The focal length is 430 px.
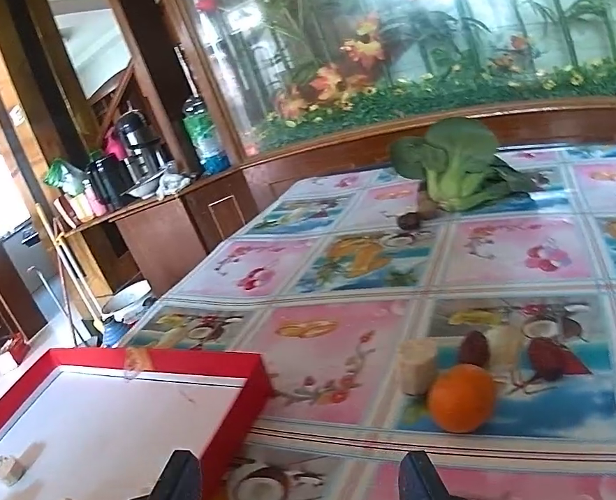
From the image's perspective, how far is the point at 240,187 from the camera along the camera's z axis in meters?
1.489

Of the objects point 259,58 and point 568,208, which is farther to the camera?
point 259,58

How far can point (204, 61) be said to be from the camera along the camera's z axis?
136.5 centimetres

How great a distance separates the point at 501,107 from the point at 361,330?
1.048m

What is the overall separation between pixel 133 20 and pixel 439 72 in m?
1.085

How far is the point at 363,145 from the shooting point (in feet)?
4.174

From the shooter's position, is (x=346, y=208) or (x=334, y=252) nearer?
(x=334, y=252)

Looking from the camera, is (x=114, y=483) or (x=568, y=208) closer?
(x=114, y=483)

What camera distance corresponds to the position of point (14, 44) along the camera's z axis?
1561mm

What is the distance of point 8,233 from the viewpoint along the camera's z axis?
371.2 cm

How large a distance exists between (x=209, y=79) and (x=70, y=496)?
140.0 cm

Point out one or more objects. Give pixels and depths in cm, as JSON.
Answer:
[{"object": "tray", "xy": [259, 381], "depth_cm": 24.7}, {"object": "leafy green vegetable", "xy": [451, 164], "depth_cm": 41.8}]

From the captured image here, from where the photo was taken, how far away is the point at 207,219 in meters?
1.493

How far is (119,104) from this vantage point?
1.819 meters

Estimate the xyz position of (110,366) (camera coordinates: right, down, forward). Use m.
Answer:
(-0.166, 0.091, 0.322)

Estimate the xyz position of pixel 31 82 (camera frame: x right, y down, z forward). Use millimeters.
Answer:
(-1285, -891, 1656)

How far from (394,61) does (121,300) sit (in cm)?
147.9

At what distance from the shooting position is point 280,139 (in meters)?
1.431
